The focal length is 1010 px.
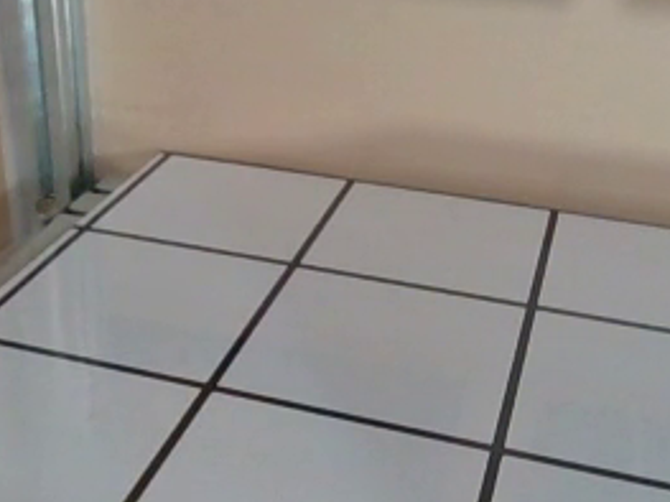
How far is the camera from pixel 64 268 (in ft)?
1.38

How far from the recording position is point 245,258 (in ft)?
1.44

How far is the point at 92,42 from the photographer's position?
0.53 m

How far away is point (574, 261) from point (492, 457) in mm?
152

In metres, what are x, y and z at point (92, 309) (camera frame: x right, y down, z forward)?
(-0.095, 0.023, 0.391)

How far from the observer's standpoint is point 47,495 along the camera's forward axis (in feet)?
0.95

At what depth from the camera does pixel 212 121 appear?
20.98 inches

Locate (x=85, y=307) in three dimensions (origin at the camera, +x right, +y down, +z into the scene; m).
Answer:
(-0.099, 0.022, 0.393)

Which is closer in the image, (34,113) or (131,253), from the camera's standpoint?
(131,253)

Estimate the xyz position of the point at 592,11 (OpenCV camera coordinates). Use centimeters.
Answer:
(11.0, -10.2, 46.8)

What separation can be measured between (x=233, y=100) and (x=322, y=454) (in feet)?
0.84

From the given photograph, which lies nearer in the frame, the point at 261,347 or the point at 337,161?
the point at 261,347

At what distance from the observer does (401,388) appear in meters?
0.35

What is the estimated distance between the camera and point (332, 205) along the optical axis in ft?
1.62

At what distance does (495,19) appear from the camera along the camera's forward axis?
1.572 ft

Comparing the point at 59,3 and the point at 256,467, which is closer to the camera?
the point at 256,467

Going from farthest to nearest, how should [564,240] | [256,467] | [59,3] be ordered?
[59,3]
[564,240]
[256,467]

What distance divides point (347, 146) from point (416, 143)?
35 mm

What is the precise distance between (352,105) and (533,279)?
0.14 m

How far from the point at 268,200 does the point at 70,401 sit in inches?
7.33

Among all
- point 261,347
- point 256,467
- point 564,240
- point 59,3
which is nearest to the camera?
point 256,467

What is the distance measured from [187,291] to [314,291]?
0.05 meters

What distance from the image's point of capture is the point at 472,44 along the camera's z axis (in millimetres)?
486
